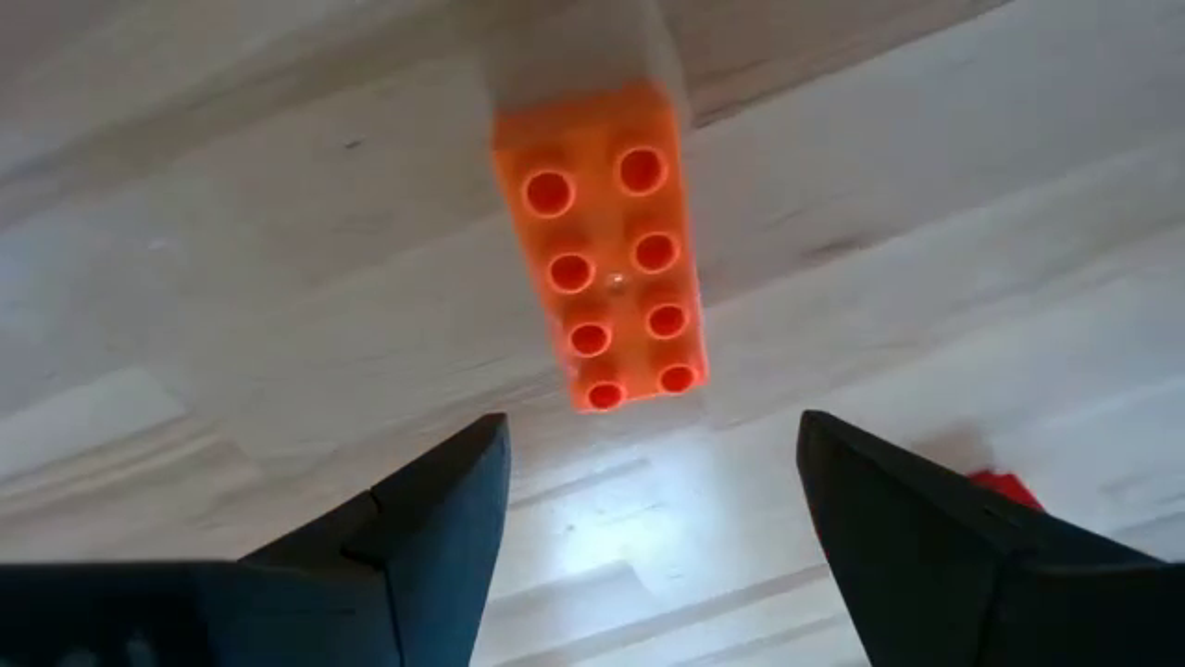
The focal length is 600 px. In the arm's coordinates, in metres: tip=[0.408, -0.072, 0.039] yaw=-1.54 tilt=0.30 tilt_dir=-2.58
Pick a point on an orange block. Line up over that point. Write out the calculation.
Orange block: pixel (602, 251)
Spot straight below the gripper: (635, 358)
Error right in the picture ≈ -0.007 m
Error up in the picture ≈ 0.026 m
Picture right, in the arm's axes = (cos(yaw), sin(yaw)) = (cos(-1.54), sin(-1.54)) = (0.031, -1.000)
Picture up, in the arm's axes = (-sin(yaw), cos(yaw)) = (1.000, 0.031)
Move = error right × picture right + error up × picture up = -0.007 × (0.031, -1.000) + 0.026 × (1.000, 0.031) = (0.026, 0.008) m
New position = tip + move = (0.408, -0.072) + (0.026, 0.008) = (0.434, -0.064) m
Distance to move = √(0.026² + 0.008²) = 0.027 m
Lined up already (within 0.02 m)? 0.027 ≥ 0.02, so no
